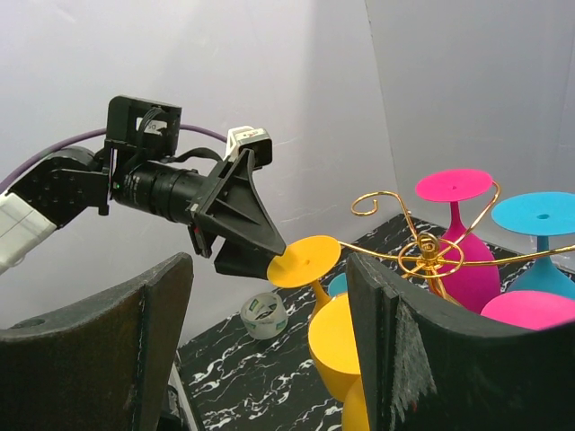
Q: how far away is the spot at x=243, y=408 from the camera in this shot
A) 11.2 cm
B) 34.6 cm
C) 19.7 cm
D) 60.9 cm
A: D
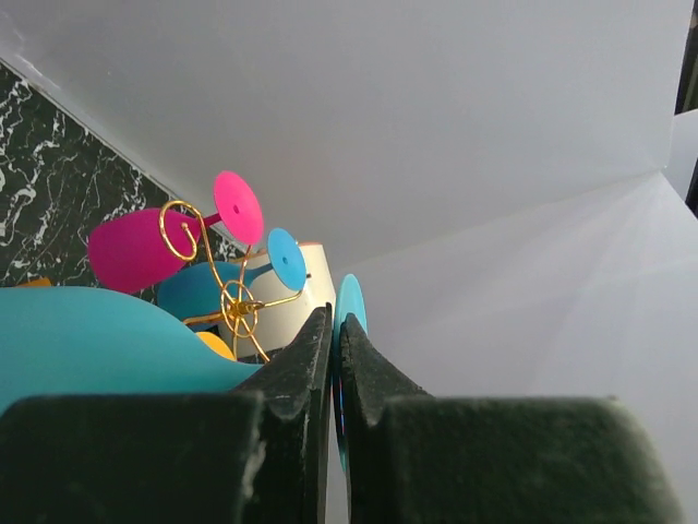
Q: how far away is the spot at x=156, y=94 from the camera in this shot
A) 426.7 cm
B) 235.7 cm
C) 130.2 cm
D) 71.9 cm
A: D
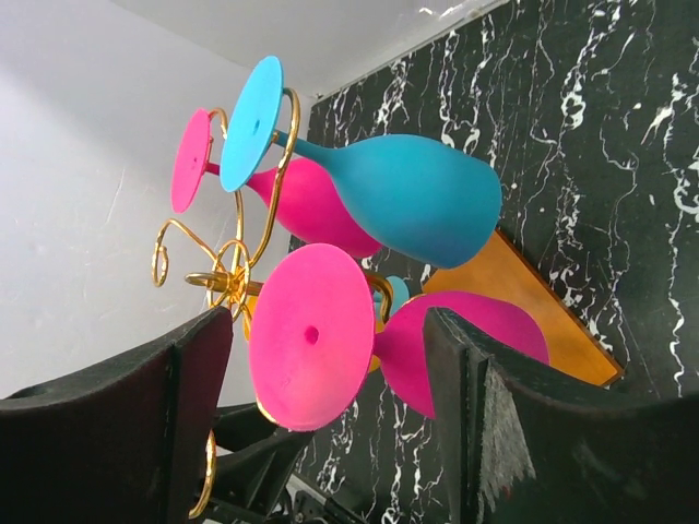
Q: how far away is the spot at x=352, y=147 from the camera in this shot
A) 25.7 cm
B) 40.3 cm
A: A
